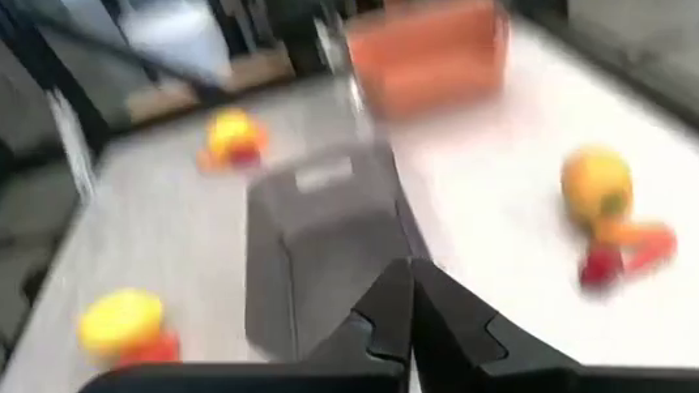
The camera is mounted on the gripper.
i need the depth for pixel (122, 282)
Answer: Measured from the camera, pixel (122, 282) is 0.468 meters away.
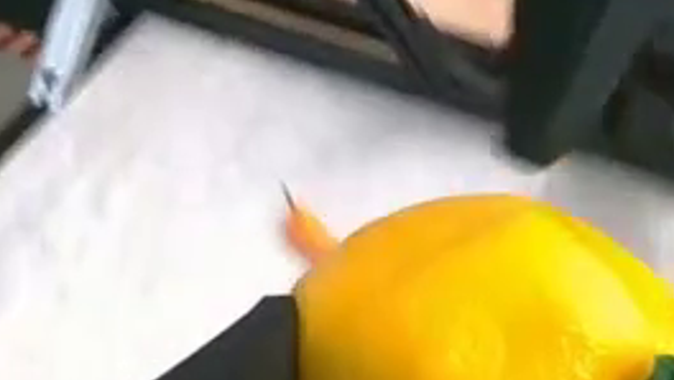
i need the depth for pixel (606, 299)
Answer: Measured from the camera, pixel (606, 299) is 0.085 meters away.
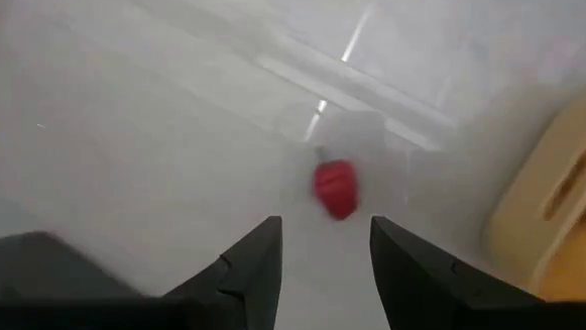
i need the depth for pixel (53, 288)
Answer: Measured from the camera, pixel (53, 288) is 0.203 meters away.
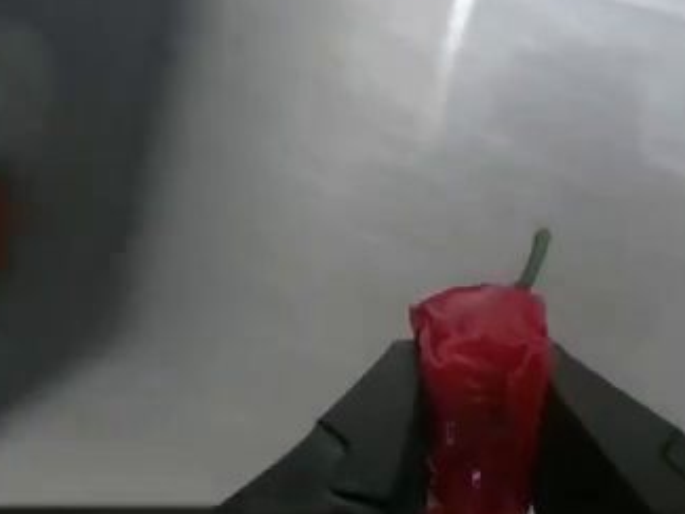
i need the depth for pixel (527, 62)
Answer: Measured from the camera, pixel (527, 62) is 0.139 meters away.
